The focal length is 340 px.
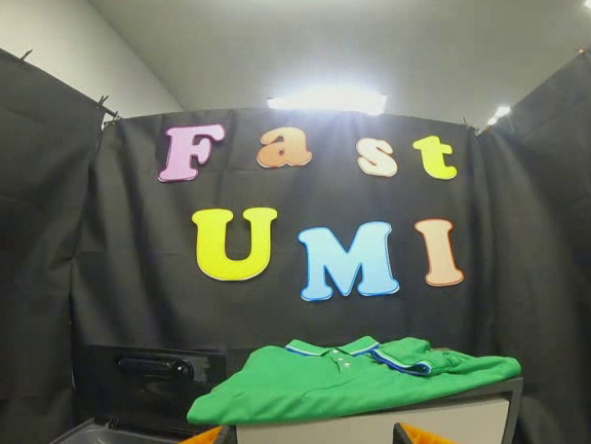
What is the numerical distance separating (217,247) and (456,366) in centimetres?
100.9

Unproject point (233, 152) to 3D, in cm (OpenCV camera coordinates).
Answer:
(-26.7, -35.1, 141.9)

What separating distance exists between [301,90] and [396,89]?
0.828m

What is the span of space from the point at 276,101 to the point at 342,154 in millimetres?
1824

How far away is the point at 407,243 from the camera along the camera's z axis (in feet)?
3.891

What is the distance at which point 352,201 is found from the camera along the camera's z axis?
1.287m

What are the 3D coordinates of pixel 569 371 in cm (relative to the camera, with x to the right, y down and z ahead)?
(81.8, 45.4, 64.9)

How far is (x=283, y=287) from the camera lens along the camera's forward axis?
1176mm

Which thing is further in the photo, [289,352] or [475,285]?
[475,285]

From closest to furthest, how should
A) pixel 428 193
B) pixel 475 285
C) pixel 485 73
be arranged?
1. pixel 475 285
2. pixel 428 193
3. pixel 485 73

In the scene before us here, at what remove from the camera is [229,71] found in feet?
8.543

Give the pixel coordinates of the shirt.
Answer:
[351,380]

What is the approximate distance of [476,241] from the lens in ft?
3.793

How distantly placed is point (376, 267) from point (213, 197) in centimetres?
70.1

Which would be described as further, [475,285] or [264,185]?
[264,185]

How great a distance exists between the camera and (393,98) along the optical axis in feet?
9.182

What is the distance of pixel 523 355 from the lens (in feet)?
2.786

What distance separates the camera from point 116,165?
4.242ft

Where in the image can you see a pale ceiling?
(474,39)
